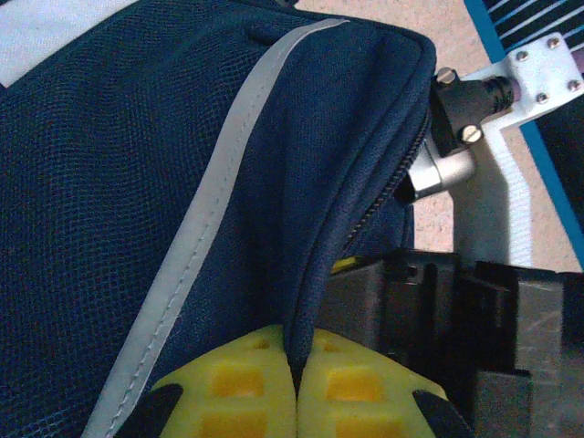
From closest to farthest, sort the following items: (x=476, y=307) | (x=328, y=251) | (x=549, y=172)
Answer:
(x=328, y=251), (x=476, y=307), (x=549, y=172)

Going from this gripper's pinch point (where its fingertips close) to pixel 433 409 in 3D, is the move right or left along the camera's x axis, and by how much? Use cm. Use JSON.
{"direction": "right", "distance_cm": 2.2}

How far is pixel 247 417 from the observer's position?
0.06 metres

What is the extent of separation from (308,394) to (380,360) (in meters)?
0.02

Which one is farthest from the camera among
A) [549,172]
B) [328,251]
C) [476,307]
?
[549,172]

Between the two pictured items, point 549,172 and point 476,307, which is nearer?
point 476,307

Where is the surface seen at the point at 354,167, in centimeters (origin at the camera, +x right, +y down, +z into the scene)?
(1.4, -1.2, 8.1)

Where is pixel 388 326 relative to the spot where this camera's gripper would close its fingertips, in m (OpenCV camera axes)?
(0.028, -0.002, 0.013)

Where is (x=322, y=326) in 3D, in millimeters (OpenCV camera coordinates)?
(8, 30, 98)

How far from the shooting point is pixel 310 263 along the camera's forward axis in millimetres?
76

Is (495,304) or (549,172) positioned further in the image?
(549,172)

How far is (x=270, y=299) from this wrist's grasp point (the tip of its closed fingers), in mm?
16

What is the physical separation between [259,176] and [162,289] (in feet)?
0.13

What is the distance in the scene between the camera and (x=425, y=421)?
54 mm

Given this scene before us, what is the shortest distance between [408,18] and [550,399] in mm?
394

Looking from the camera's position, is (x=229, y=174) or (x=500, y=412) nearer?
(x=500, y=412)

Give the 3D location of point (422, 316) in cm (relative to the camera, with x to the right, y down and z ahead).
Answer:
(3.9, 2.9, 10.6)

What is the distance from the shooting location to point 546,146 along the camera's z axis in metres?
0.47

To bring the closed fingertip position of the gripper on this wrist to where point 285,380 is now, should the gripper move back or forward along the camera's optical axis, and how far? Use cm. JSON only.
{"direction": "back", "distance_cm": 2.8}

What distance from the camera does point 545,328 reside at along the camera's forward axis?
0.08 metres

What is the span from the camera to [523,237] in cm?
10.5

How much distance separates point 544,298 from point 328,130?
6.7cm

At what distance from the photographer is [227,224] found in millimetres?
101

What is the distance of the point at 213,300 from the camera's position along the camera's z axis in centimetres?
9.7

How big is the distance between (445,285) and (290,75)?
0.08m

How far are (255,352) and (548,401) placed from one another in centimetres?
6.4

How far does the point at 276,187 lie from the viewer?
101 millimetres
